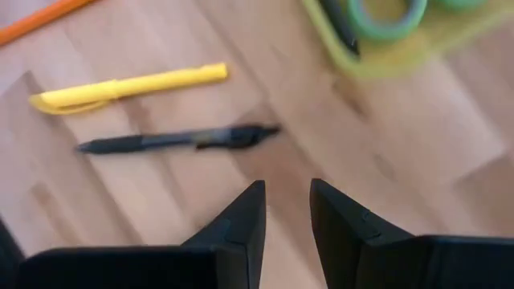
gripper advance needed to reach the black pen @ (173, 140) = 6.6 cm.
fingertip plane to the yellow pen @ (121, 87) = 8.0 cm.
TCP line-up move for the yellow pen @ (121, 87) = 10.4 cm left and 3.2 cm up.
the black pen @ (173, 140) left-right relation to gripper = Left.
